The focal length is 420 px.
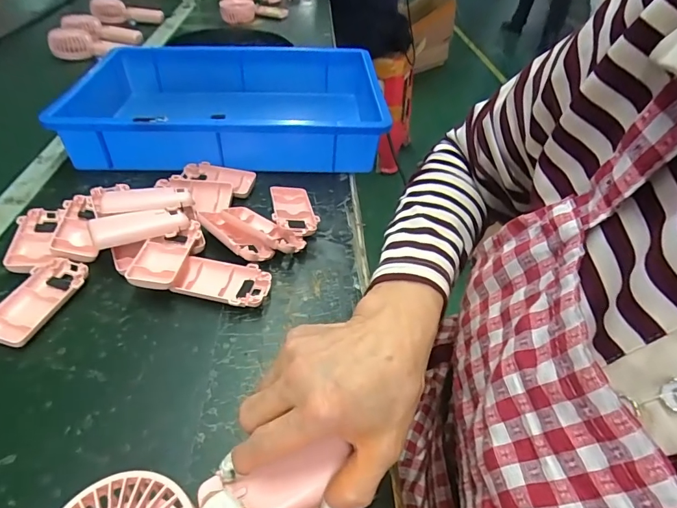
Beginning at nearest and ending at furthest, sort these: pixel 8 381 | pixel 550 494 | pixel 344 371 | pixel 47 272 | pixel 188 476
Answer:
pixel 550 494 < pixel 344 371 < pixel 188 476 < pixel 8 381 < pixel 47 272

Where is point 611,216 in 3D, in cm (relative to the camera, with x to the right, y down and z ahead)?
(12.7, -1.8, 20.5)

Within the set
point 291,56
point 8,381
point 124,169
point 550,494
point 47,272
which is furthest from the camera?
point 291,56

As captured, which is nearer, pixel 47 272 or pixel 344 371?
pixel 344 371

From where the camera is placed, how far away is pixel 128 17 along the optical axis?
109.8 centimetres

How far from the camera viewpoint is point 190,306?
385 millimetres

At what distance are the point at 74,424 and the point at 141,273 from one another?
5.42 inches

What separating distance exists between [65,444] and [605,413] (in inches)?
13.05

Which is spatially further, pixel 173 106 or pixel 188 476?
pixel 173 106

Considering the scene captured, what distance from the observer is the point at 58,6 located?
1234mm

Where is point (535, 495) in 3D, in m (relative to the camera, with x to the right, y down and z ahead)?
(0.084, 0.104, 0.185)

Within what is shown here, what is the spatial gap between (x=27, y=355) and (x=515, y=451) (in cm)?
36.8

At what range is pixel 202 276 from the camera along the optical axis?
0.42m

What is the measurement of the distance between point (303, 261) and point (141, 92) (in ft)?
1.66

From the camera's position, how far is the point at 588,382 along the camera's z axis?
175 mm

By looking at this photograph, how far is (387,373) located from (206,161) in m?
0.42

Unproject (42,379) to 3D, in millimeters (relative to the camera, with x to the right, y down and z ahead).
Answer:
(-241, 102, 319)

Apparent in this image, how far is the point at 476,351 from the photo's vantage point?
25.2 cm

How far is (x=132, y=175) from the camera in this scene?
1.805 feet

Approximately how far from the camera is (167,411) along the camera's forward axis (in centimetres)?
31.1

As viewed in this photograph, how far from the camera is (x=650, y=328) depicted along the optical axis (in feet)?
0.58

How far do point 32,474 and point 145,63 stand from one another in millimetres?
639
